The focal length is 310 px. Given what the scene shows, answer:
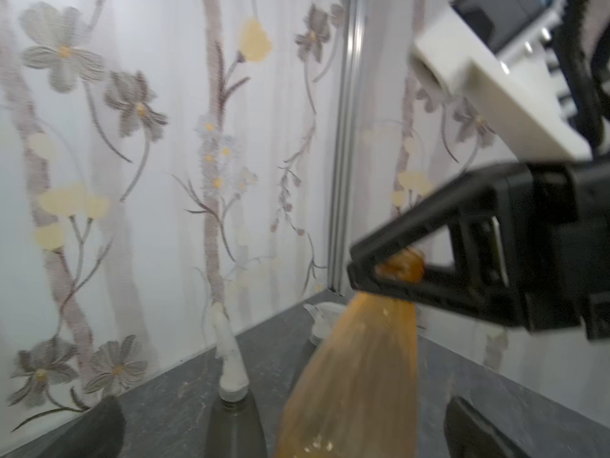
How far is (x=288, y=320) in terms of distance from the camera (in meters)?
0.75

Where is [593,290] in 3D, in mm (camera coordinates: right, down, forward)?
(109, 22, 124)

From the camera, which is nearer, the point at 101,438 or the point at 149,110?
the point at 101,438

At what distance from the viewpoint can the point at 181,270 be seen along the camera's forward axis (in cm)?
58.7

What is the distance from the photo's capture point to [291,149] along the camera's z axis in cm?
74.1

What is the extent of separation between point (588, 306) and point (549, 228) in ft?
0.10

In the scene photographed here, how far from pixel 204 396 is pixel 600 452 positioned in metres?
0.63

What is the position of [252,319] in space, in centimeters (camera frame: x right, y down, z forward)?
(-13.0, 21.0, 75.2)

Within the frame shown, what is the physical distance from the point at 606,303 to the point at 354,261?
3.82 inches

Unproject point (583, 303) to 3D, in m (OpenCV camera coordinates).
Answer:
(0.110, 0.028, 0.129)

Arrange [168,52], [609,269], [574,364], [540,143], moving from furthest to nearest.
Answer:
[574,364]
[168,52]
[540,143]
[609,269]

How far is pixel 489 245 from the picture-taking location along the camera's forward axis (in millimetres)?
148

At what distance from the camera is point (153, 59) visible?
487 millimetres

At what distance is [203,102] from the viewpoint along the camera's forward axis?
0.56m

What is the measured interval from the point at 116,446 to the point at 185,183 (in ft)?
1.73

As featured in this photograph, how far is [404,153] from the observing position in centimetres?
74.8

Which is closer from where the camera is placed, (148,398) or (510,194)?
(510,194)

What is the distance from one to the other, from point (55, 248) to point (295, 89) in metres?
0.55

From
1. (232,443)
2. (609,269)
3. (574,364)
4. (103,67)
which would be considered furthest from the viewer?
(574,364)

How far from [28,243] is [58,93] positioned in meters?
0.20

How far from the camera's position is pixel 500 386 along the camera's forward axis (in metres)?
0.61

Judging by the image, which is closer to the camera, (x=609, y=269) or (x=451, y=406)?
(x=451, y=406)

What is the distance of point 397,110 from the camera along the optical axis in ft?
2.43
